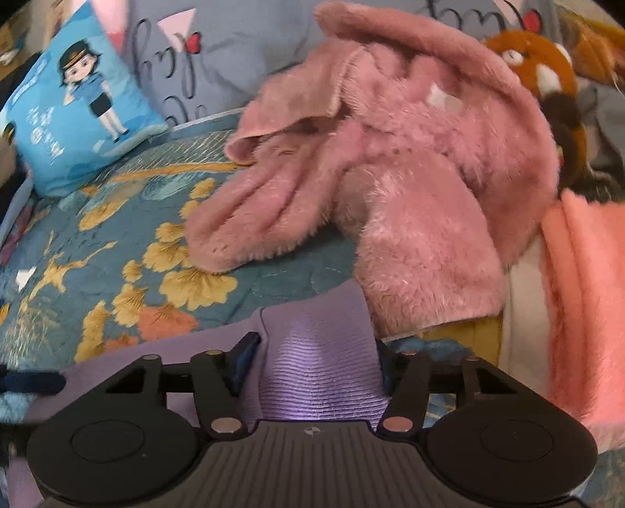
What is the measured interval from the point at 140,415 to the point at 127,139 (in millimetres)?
589

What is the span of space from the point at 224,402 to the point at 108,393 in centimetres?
3.4

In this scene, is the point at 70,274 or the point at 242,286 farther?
the point at 70,274

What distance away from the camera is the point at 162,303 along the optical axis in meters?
0.207

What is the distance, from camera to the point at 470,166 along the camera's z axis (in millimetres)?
181

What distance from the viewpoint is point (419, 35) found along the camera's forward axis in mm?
183

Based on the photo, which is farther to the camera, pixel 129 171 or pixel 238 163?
pixel 129 171

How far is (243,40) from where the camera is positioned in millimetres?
378

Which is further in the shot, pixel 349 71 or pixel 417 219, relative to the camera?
pixel 349 71

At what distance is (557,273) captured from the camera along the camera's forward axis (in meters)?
0.122

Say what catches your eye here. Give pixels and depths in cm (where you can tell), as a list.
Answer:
- grey-blue pillow (234, 58): 40.3 cm
- orange plush toy (535, 63)
- bright blue cartoon cushion (74, 105)
- blue quilted bedspread (97, 242): 29.7 cm

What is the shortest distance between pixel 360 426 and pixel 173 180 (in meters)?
0.399

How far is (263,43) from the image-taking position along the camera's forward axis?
37.8 centimetres

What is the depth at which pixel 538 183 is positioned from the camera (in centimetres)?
15.4

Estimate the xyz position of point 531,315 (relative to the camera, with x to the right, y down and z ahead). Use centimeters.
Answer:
(13.7, 2.6, 14.3)

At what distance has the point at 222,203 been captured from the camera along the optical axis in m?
0.226

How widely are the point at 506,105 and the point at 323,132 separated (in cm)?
16.3

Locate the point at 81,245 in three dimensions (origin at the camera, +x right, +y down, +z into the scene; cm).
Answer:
(-31.3, -3.9, 30.4)
